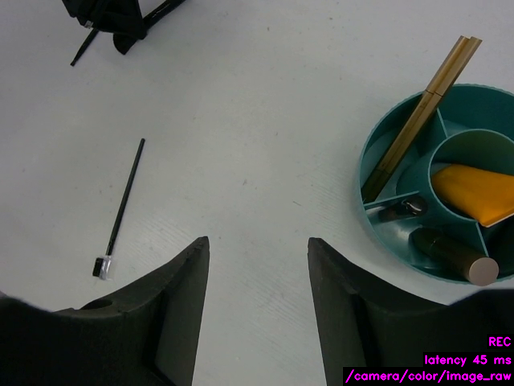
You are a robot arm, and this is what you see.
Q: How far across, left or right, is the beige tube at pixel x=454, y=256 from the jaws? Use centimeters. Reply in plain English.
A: 14.3 centimetres right.
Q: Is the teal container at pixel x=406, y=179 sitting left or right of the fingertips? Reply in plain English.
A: I'm going with right.
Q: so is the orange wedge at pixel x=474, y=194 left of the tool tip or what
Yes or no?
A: No
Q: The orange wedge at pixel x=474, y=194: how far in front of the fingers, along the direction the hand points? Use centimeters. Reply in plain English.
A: 5.9 centimetres along the approach axis.
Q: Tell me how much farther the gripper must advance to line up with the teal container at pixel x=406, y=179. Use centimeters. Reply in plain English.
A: The teal container at pixel x=406, y=179: 10.4 centimetres.
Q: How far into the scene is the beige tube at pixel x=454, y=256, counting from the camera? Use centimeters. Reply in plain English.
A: Close to 22.8 centimetres.
